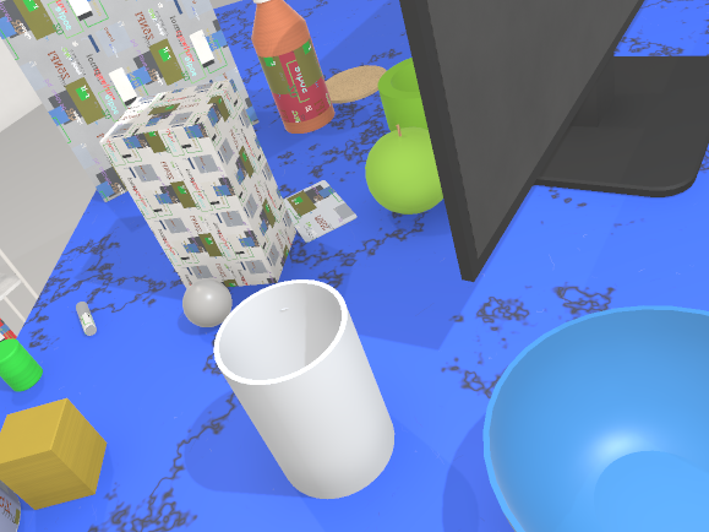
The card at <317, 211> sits 0.616 m from the camera.
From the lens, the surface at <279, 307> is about 0.379 m away.
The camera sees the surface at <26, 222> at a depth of 2.660 m.
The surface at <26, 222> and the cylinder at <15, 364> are 2.421 m apart.
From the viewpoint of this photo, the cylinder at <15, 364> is 0.519 m away.
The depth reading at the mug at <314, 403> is 0.328 m.
